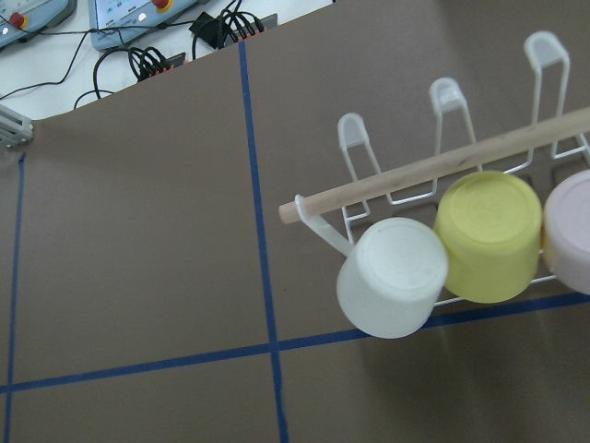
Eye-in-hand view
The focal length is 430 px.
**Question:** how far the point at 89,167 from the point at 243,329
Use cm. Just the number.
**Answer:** 34.7

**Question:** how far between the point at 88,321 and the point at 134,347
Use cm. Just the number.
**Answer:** 8.3

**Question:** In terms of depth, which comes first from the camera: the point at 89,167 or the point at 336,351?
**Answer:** point at 336,351

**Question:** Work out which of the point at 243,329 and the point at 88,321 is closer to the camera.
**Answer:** point at 243,329

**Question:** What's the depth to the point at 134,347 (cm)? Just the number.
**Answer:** 51.0

